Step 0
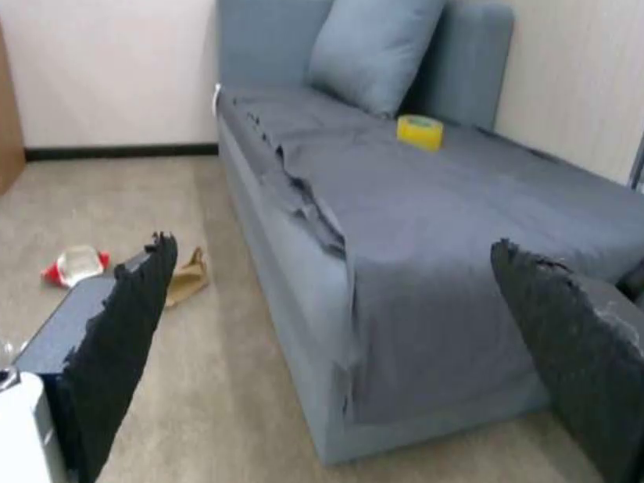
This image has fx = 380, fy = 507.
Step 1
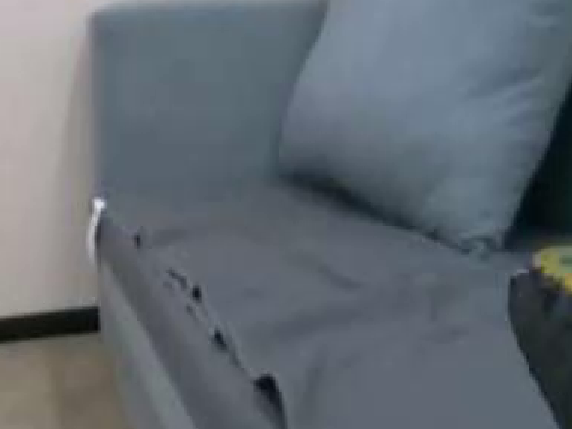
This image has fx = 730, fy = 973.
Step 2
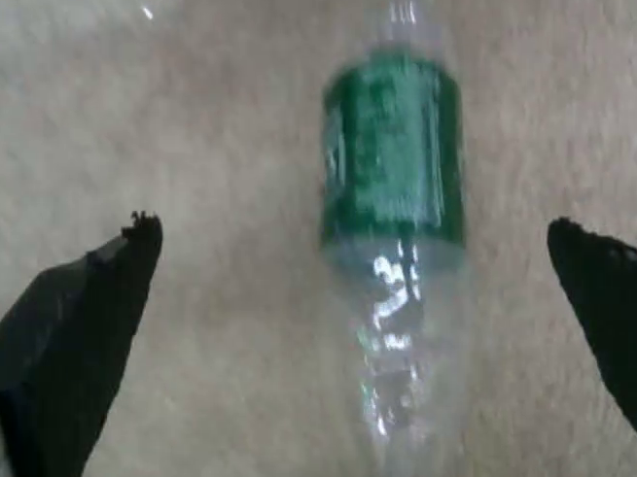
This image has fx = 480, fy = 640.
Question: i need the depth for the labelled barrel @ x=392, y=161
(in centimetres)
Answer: 17

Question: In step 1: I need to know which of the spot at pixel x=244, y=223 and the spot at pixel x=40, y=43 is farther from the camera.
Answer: spot at pixel x=40, y=43

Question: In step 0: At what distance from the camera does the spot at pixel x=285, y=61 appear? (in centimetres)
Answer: 168

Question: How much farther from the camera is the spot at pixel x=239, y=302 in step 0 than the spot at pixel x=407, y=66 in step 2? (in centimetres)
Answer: 81

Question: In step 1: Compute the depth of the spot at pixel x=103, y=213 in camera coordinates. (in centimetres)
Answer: 128

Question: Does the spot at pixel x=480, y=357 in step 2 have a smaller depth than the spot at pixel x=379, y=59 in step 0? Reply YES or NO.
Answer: YES

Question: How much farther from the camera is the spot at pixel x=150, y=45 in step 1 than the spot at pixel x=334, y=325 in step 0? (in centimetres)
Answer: 102

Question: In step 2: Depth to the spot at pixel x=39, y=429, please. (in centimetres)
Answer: 7

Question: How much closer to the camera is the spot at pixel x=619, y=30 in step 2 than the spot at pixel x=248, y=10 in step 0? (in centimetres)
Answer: 136

